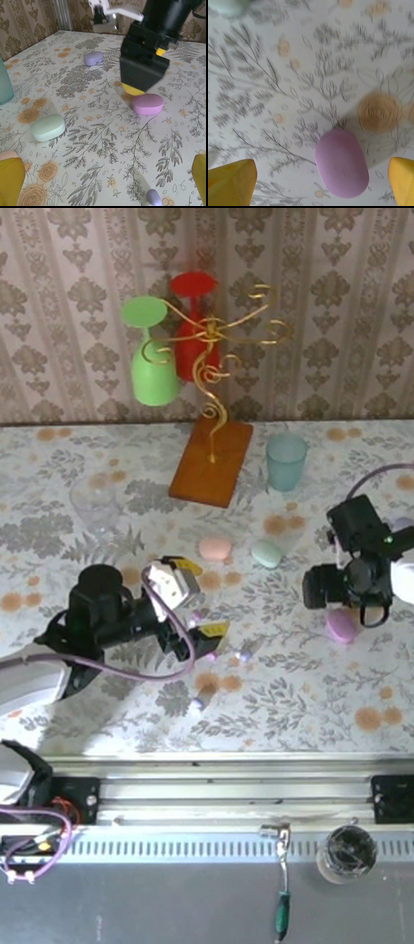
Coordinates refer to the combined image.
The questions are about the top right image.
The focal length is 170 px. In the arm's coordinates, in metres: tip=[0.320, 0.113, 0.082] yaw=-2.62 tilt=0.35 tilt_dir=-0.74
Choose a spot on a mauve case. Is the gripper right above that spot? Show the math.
Mauve case: at (341, 162)
Where the gripper would land: (328, 140)
Error right in the picture ≈ 0.011 m
Error up in the picture ≈ -0.019 m
Picture right, in the arm's axes = (cos(yaw), sin(yaw)) = (cos(-2.62), sin(-2.62)) = (-0.867, -0.498)
Picture up, in the arm's axes = (-sin(yaw), cos(yaw)) = (0.498, -0.867)
Move = error right × picture right + error up × picture up = 0.011 × (-0.867, -0.498) + (-0.019) × (0.498, -0.867) = (-0.019, 0.011) m
Target = tip + move = (0.320, 0.113) + (-0.019, 0.011) = (0.301, 0.124) m
Length of the move = √((-0.019)² + 0.011²) = 0.022 m
Lined up (within 0.02 m)? 0.022 ≥ 0.02, so no
